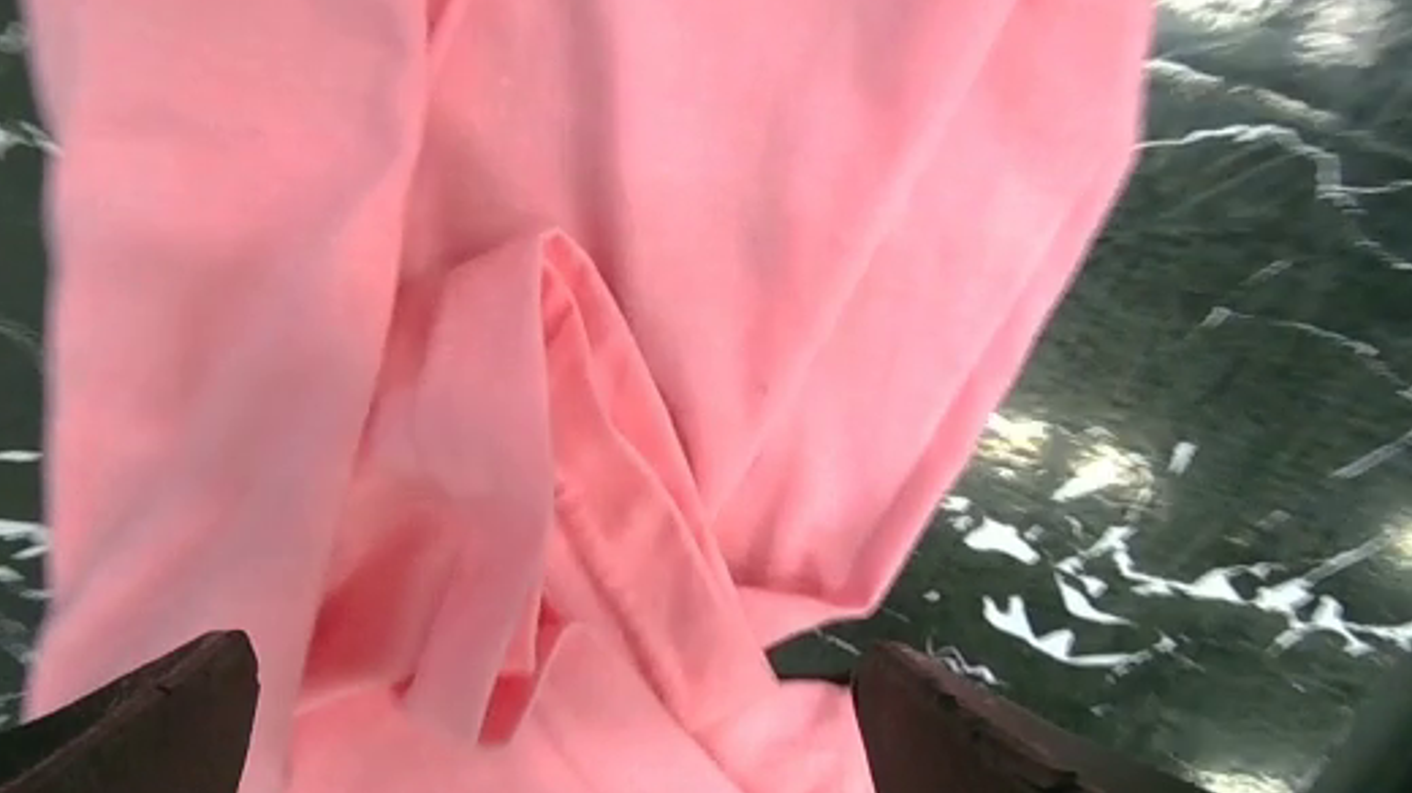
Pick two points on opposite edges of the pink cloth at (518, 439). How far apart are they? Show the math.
Actual size ≈ 17.9 cm
Endpoints: (50, 439), (973, 439)
Size in the image = 973 - 50 = 923 px
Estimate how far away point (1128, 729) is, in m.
0.228
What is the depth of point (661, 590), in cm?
21.2
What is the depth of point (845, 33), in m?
0.170
